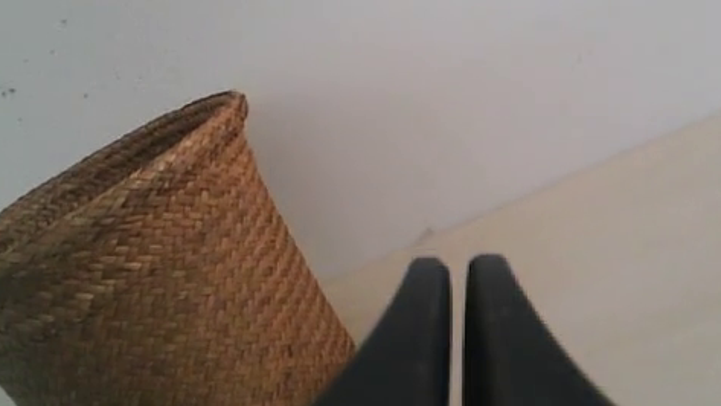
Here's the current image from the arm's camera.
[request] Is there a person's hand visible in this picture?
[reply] No, none is visible.
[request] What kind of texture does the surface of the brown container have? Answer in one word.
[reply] Woven
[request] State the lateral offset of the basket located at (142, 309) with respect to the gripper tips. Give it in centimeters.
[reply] 19.4 cm left
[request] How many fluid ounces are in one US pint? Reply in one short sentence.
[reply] One US pint contains 16 US fluid ounces.
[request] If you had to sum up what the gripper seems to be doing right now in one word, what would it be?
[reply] Reaching
